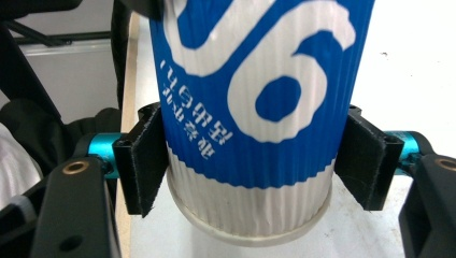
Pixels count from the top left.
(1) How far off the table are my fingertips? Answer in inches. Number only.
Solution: 2.5
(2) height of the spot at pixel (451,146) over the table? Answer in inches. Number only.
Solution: 0.0
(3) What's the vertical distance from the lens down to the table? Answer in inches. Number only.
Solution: 6.2
